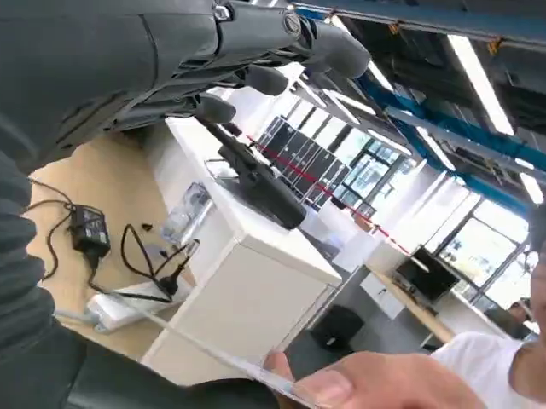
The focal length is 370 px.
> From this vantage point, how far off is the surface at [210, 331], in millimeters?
460 mm
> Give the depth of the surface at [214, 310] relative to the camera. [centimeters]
44.9 cm
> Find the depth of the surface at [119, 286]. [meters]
0.579 m
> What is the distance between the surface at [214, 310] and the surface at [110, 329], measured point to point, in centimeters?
15.5 cm
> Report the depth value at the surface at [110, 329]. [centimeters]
49.2 cm
